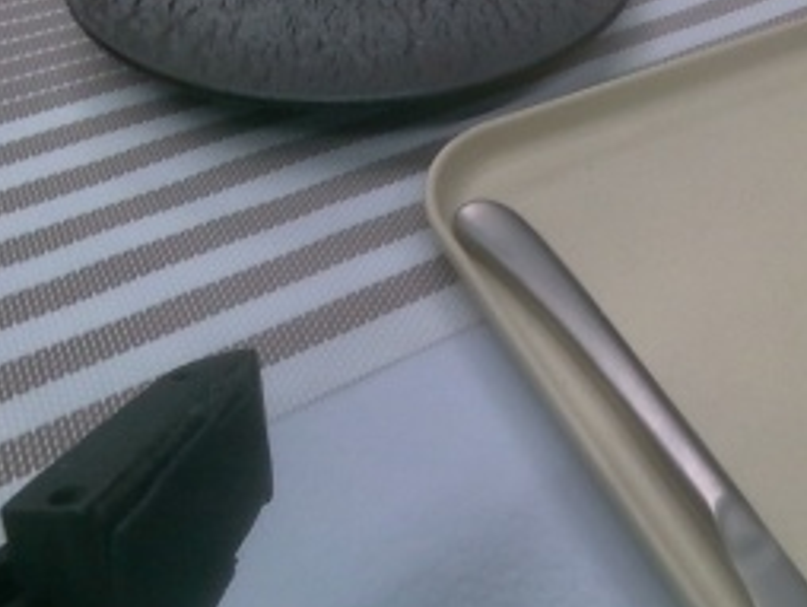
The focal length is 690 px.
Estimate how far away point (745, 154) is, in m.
0.22
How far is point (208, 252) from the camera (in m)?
0.19
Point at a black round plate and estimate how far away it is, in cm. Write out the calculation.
Pixel: (274, 27)
Opposite edges: (87, 30), (598, 30)
Size in the image = 598 - 87 = 511 px
Physical size ≈ 16.5 cm
Depth = focal length · physical size / size in the image = 690 · 16.5 / 511 = 22.3 cm
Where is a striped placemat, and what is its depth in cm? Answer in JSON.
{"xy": [96, 227], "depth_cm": 19.7}
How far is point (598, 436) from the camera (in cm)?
16.4
